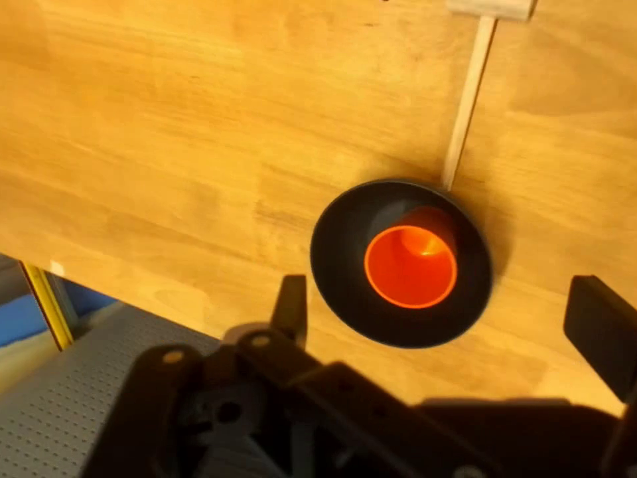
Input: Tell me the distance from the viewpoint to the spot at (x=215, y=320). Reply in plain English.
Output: Looks like 666 mm.
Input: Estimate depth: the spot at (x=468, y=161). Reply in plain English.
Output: Around 438 mm.
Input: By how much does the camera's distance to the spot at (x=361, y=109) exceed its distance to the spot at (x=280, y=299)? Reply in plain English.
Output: Close to 323 mm.
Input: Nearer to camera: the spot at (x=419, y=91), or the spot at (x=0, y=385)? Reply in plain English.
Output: That would be the spot at (x=419, y=91).
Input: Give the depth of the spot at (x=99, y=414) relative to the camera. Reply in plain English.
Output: Approximately 1128 mm.
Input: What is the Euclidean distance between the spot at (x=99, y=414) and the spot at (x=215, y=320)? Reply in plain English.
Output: 648 mm
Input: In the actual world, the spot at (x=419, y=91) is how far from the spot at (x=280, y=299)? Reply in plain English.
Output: Around 345 mm, point to point.
